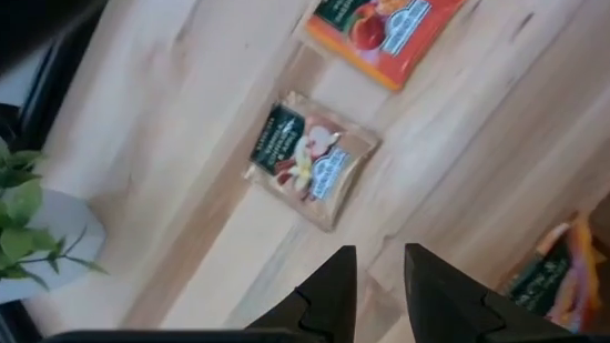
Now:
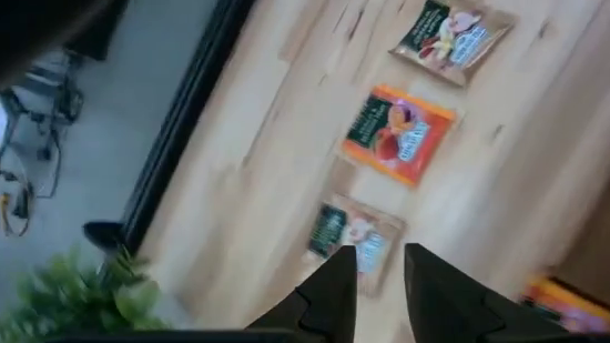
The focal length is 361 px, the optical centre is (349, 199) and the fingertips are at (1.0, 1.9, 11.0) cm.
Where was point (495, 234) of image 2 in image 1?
[495, 162]
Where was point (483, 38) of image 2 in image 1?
out of view
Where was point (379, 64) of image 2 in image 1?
out of view
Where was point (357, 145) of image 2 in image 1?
[328, 27]
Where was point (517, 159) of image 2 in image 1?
[544, 63]
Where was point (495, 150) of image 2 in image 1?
[515, 49]
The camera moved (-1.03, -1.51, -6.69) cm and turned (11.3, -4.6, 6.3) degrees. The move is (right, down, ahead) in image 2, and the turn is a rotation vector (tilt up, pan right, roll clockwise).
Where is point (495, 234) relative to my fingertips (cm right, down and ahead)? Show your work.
Same point in image 1: (495, 162)
Lens distortion: small
Without the rotation = (495, 162) rotated by (-11.3, 4.6, -6.3) degrees = (528, 215)
Shift in x = 528 − 495 = 33 px
Pixels from centre = 528 − 349 = 179 px
Depth = (focal length × move right − pixels from centre × move ahead) ÷ shift = (361 × (-1.03) − 179 × (-6.69)) ÷ 33 = (-371.83 − (-1197.51)) ÷ 33 = 825.68 ÷ 33 = 25.0 cm
Right of the camera = (x − centre x) × depth ÷ focal length = (495 − 349) × 25.0 ÷ 361 = 10.1 cm
Down from the camera = (y − centre y) × depth ÷ focal length = (234 − 199) × 25.0 ÷ 361 = 2.4 cm
From the fingertips = (right, down, depth) − fingertips = (10.1, 2.4, 25.0) − (1.0, 1.9, 11.0) = (9.1, 0.5, 14.0) cm
Between the fingers? no
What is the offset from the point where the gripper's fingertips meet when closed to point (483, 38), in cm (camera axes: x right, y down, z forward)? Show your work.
Same point in image 1: out of view, so can't triangulate
Depth by eye ≈ 26.3 cm
Right of the camera ≈ 9.8 cm
Down from the camera ≈ -11.9 cm
From the fingertips = (right, down, depth) − fingertips = (9.8, -11.9, 26.3) − (1.0, 1.9, 11.0) = (8.8, -13.8, 15.3) cm
Between the fingers? no
